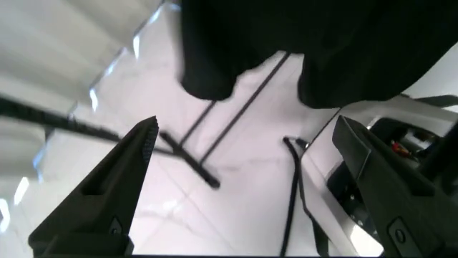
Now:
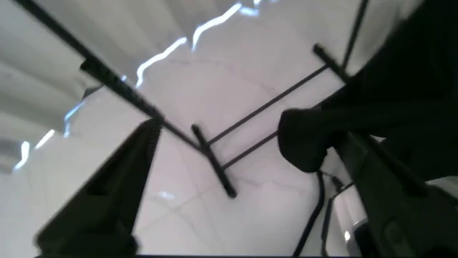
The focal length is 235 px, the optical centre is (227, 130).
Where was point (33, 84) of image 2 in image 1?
out of view
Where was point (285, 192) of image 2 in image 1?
[263, 167]
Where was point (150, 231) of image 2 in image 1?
[151, 245]
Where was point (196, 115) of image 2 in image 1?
[162, 122]
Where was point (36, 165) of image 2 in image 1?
[21, 221]
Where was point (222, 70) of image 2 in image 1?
[171, 69]
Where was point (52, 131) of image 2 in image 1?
[25, 180]
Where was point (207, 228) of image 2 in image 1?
[203, 224]
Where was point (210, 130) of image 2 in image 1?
[178, 131]
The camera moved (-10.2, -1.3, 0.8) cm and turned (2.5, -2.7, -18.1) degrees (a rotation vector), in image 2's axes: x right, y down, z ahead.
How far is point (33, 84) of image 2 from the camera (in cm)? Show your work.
Match in image 1: out of view, so can't triangulate
Estimated depth: about 115.3 cm
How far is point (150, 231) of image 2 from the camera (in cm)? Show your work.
Match in image 1: (151, 245)
Lens distortion: small
Corrected for the turn = (151, 245) rotated by (-2.5, 2.7, 18.1) degrees = (128, 228)
Shift in x = 128 - 150 = -22 px
Pixels from centre = 128 - 227 = -99 px
Depth = (focal length * move right - pixels from centre * move ahead) / shift = (235 * (-10.2) - (-99) * 0.8) / (-22) = (-2397 - (-79.2)) / (-22) = -2317.8 / (-22) = 105.4 cm
